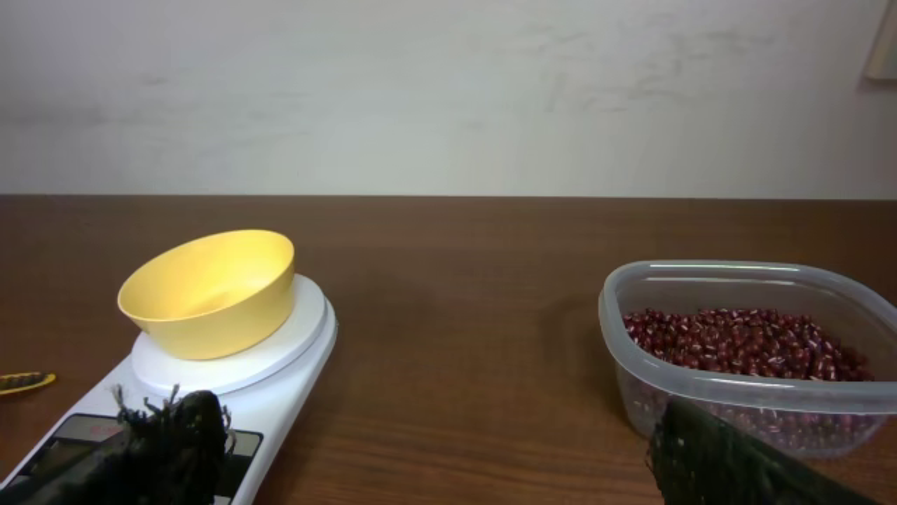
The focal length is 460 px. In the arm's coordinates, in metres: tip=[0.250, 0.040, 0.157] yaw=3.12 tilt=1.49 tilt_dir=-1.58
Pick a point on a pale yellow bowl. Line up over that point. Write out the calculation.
Pale yellow bowl: at (206, 296)
Where the gripper would land: below the image
Error right in the image ≈ -0.207 m
Error up in the image ≈ 0.239 m
Image right, in the arm's axes = (cos(yaw), sin(yaw)) = (cos(3.12), sin(3.12)) = (-1.000, 0.022)
Image up, in the arm's axes = (-sin(yaw), cos(yaw)) = (-0.022, -1.000)
Move = error right × image right + error up × image up = -0.207 × (-1.000, 0.022) + 0.239 × (-0.022, -1.000) = (0.202, -0.244) m
New position = tip + move = (0.250, 0.040) + (0.202, -0.244) = (0.452, -0.204) m
Distance to move = √(0.202² + (-0.244)²) = 0.317 m
Lined up before the move (within 0.02 m)? 0.317 ≥ 0.02, so no
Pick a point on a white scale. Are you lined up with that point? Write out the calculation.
White scale: at (259, 379)
Where the gripper would land: below the image
Error right in the image ≈ -0.136 m
Error up in the image ≈ 0.157 m
Image right, in the arm's axes = (cos(yaw), sin(yaw)) = (cos(3.12), sin(3.12)) = (-1.000, 0.022)
Image up, in the arm's axes = (-sin(yaw), cos(yaw)) = (-0.022, -1.000)
Move = error right × image right + error up × image up = -0.136 × (-1.000, 0.022) + 0.157 × (-0.022, -1.000) = (0.133, -0.160) m
New position = tip + move = (0.250, 0.040) + (0.133, -0.160) = (0.383, -0.120) m
Distance to move = √(0.133² + (-0.160)²) = 0.208 m
Lined up (within 0.02 m)? 0.208 ≥ 0.02, so no
